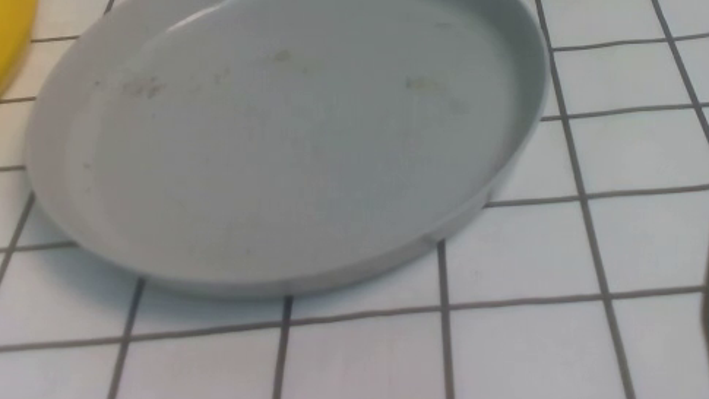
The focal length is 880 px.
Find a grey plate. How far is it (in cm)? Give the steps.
Position in the image: (290, 117)
Opposite edges: (28, 171), (545, 67)
Apparent size = √((545 − 28)² + (171 − 67)²) = 527 px
Real size ≈ 18.3 cm
Distance from the camera = focal length × real size ÷ apparent size = 880 × 18.3 ÷ 527 = 30.6 cm
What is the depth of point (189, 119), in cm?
33.8
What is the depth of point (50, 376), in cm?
26.3
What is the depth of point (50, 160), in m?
0.314
